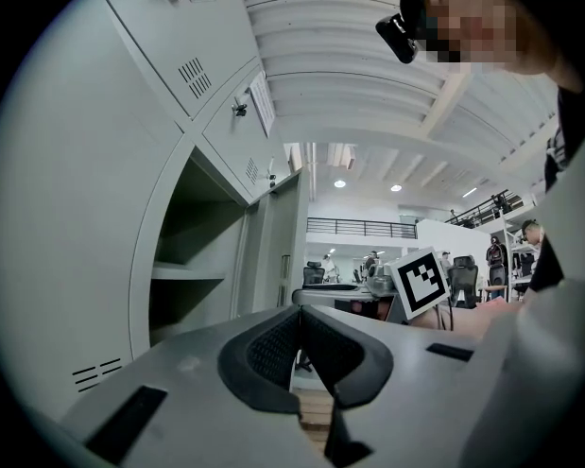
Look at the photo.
pixel (360, 196) depth (from camera) (metres)	6.13
sensor-to-pixel (364, 296) distance (metres)	0.15
pixel (380, 190) depth estimate (metres)	5.70
pixel (354, 197) depth value (metres)	6.24
depth of pixel (185, 170) (metres)	0.26
estimated depth of pixel (315, 227) (metres)	6.65
